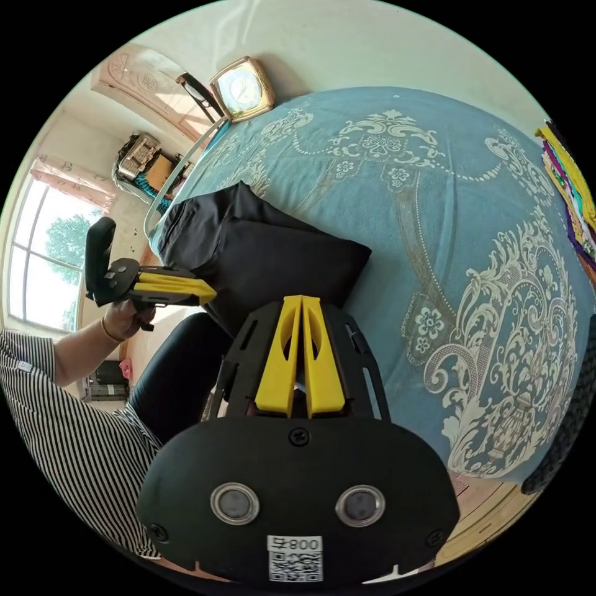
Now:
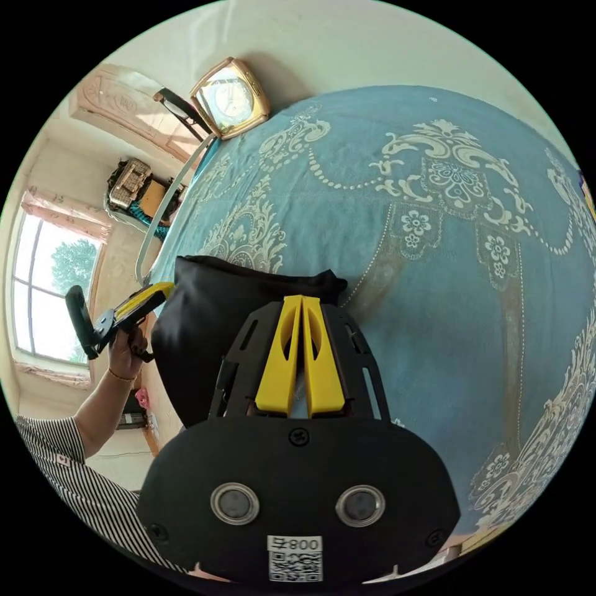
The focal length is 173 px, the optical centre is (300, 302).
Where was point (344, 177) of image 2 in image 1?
[311, 147]
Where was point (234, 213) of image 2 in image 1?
[237, 172]
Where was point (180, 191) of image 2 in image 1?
[186, 167]
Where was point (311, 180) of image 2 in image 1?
[291, 150]
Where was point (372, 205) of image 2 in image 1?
[323, 160]
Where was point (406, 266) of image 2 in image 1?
[333, 186]
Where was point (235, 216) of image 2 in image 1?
[238, 174]
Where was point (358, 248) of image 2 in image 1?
[309, 181]
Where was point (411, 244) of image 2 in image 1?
[339, 176]
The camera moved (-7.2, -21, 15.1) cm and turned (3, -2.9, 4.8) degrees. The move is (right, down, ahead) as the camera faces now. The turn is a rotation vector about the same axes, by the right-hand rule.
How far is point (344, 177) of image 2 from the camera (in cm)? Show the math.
In image 1: (311, 147)
Lens distortion: too large to triangulate
Depth ~ 29.1 cm
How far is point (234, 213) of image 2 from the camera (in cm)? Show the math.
In image 1: (237, 172)
Lens distortion: too large to triangulate
Depth ~ 45.2 cm
